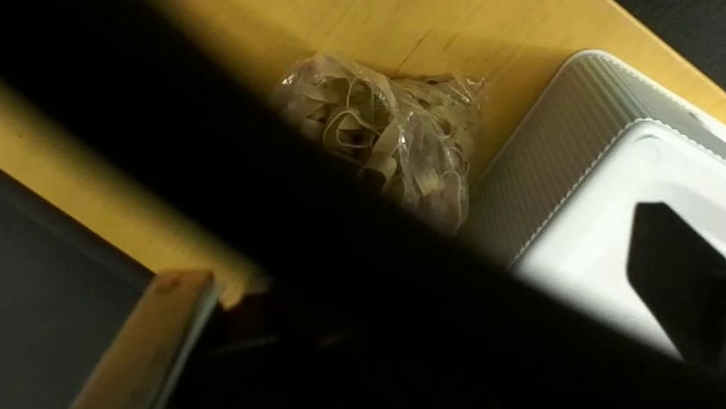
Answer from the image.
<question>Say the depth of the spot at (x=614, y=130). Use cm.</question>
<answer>About 40.6 cm from the camera.</answer>
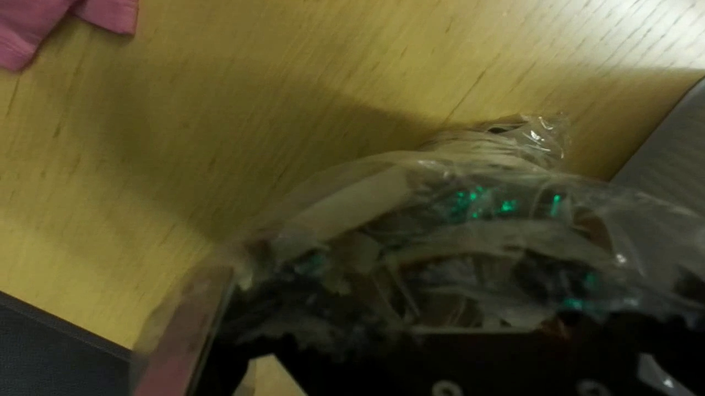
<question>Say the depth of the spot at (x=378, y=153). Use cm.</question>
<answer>About 25.2 cm from the camera.</answer>
